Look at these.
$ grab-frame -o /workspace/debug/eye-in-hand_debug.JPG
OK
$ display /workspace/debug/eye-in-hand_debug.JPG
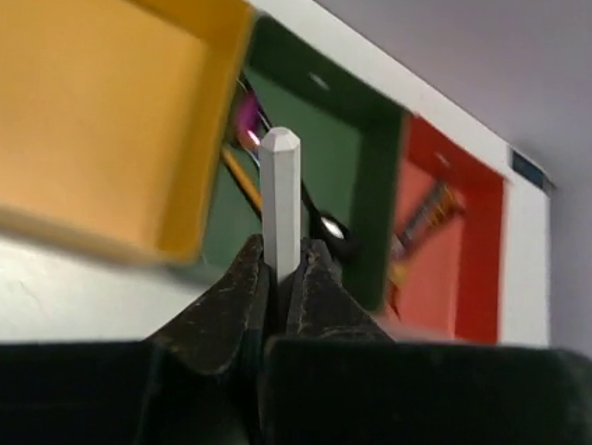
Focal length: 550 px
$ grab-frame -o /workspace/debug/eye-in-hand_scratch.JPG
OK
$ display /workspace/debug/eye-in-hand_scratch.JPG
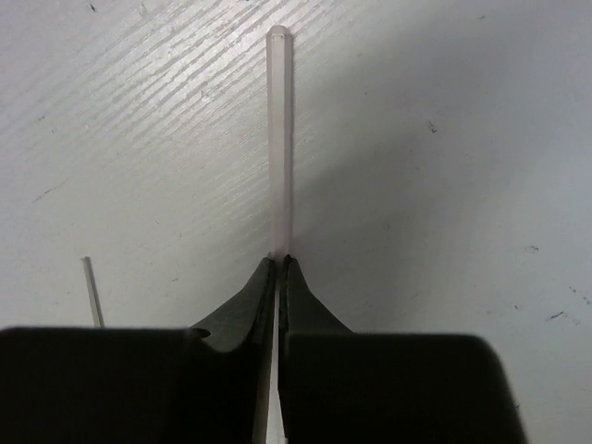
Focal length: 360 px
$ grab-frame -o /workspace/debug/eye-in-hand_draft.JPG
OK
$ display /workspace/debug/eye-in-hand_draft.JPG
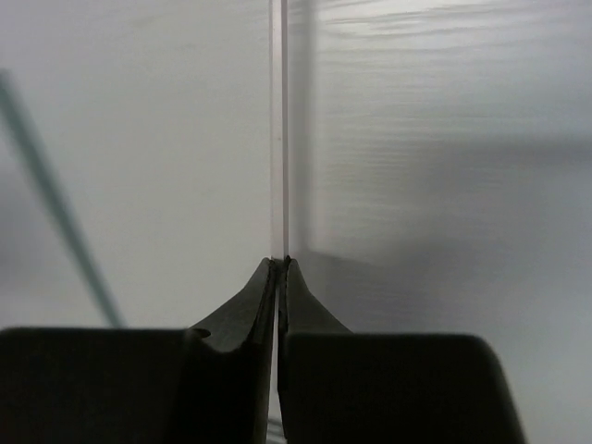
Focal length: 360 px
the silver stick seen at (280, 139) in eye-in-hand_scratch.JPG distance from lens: 5 in
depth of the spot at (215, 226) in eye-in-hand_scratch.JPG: 6 in
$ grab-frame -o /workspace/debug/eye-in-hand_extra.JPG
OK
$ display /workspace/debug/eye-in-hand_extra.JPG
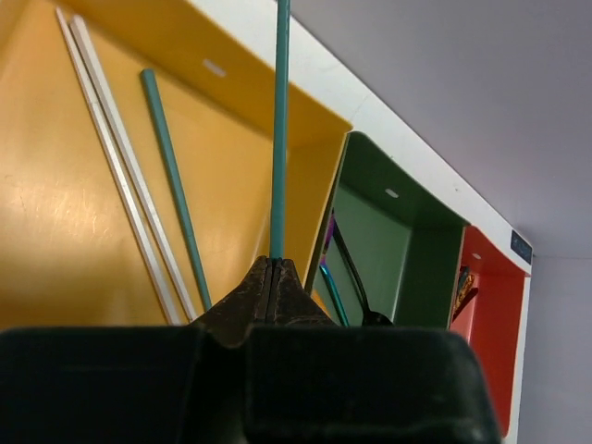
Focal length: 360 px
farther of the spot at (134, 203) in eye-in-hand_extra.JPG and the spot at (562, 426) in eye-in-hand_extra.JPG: The spot at (562, 426) in eye-in-hand_extra.JPG
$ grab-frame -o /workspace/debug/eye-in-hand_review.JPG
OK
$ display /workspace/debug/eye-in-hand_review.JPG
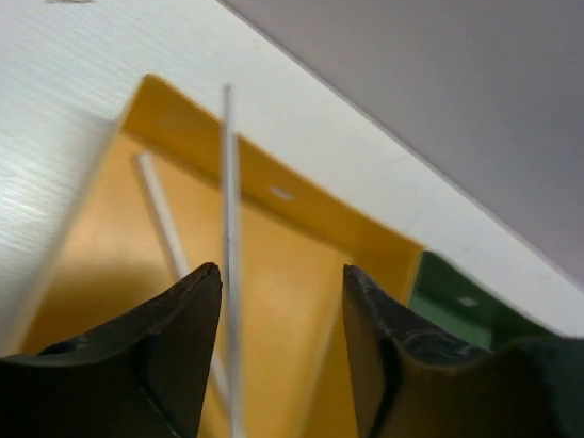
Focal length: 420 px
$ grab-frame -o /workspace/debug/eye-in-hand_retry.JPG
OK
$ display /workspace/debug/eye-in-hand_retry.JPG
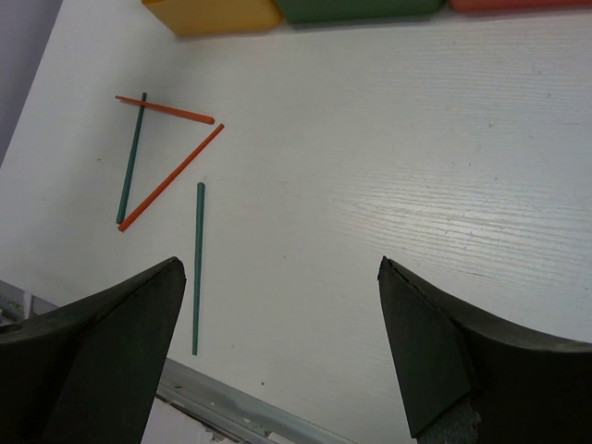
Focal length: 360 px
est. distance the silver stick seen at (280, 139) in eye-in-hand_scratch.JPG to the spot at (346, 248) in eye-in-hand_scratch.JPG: 2 in
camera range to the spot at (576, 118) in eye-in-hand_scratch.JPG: 5 in
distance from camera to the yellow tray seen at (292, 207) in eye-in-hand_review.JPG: 10 in
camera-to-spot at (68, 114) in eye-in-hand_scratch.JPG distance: 5 in
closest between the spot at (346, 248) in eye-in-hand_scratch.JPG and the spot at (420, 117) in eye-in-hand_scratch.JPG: The spot at (420, 117) in eye-in-hand_scratch.JPG
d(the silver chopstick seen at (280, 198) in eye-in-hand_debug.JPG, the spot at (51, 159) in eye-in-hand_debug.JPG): 12 in
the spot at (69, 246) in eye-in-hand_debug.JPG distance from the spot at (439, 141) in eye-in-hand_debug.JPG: 15 in
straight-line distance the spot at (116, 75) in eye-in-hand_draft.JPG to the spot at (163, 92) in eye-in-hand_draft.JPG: 1 in
